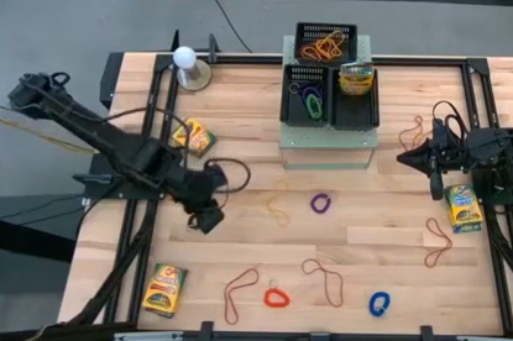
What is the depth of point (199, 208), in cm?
83.0
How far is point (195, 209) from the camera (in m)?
0.834
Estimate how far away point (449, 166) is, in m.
0.812
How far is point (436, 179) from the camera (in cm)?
77.4
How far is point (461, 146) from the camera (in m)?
0.806
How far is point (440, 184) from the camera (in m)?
0.770
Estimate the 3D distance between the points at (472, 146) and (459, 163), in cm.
8.7
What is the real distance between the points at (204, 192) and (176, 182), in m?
0.055
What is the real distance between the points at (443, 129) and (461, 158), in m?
0.072
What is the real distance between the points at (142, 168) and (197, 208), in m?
0.161
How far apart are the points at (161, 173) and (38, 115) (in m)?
0.247
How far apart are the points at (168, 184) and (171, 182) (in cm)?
1.0
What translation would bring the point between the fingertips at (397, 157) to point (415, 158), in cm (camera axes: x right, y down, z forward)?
3.3, -0.1, -3.3
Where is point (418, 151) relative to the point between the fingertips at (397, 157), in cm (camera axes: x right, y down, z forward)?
4.1, -1.6, -2.2
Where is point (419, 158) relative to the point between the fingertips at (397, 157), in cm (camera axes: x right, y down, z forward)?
3.9, -0.1, -3.8
